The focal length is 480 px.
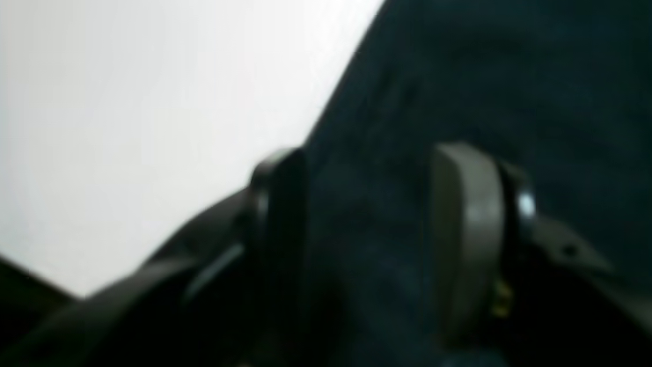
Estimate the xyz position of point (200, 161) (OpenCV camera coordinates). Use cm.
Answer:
(-4.7, -0.8, 19.0)

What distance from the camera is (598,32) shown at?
0.637 ft

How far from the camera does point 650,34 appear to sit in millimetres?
193

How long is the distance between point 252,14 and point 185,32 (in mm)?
26

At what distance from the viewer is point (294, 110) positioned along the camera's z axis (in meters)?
0.188

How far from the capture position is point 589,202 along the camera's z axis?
7.01 inches

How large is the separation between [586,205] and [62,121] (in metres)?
0.204

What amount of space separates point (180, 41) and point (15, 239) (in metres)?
0.097

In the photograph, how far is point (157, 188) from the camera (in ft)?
0.624

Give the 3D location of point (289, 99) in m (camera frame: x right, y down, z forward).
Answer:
(-0.013, -0.032, 0.188)

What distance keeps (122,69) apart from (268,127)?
5.9 centimetres

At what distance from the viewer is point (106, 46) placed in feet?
0.630

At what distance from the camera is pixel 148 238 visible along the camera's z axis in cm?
18.9

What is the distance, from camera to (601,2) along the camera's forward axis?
196 millimetres

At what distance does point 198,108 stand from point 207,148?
0.016 metres

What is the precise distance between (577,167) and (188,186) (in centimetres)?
15.1

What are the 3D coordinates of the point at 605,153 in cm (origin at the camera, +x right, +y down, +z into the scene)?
(11.0, -1.2, 17.8)

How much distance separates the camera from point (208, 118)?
190 millimetres
